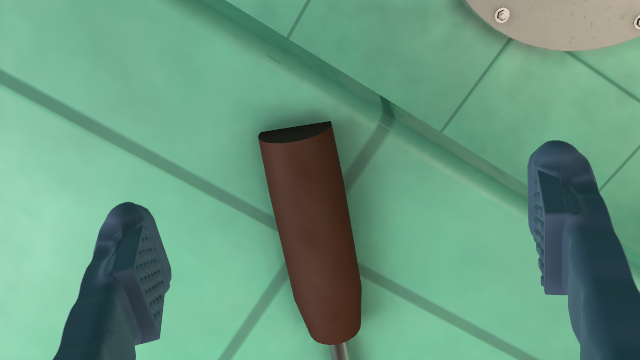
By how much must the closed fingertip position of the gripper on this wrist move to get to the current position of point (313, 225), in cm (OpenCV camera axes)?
(-0.9, 1.0, 7.7)

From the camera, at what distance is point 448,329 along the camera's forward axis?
0.999 feet

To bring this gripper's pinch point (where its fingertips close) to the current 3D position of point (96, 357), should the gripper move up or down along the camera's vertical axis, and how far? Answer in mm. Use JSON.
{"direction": "down", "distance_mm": 27}

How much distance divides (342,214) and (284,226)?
0.029 metres

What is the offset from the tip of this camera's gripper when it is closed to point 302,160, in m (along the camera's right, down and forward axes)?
(-0.014, -0.021, 0.064)

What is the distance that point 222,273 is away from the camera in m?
0.294

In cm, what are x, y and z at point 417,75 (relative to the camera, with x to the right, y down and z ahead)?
(19.0, -20.4, 102.5)

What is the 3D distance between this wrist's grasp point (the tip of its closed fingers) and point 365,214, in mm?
101

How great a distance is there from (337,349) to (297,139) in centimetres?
13.2

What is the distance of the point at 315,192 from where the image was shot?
0.810 ft

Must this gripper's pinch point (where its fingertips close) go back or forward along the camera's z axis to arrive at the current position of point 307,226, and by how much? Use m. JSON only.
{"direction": "forward", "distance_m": 0.077}

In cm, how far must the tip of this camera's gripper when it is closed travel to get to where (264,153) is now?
8.2

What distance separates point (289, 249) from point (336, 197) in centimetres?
3.7

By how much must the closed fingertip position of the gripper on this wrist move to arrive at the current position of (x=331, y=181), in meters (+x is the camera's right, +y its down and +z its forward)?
(-0.001, -0.011, 0.074)

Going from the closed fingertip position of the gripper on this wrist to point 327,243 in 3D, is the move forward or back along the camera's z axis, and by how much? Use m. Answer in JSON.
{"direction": "forward", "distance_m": 0.082}

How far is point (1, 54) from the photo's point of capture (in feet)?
0.813

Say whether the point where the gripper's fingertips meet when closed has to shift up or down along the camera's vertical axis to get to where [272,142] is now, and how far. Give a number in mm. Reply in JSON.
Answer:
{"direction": "up", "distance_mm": 29}

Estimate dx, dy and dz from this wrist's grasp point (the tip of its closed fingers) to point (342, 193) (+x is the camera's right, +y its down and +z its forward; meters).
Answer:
(0.005, -0.005, 0.083)

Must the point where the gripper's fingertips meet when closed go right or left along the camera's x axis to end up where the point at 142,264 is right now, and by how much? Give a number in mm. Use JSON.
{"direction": "left", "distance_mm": 57}

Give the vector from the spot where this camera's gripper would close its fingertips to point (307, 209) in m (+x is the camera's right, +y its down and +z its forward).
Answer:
(-0.012, 0.002, 0.073)
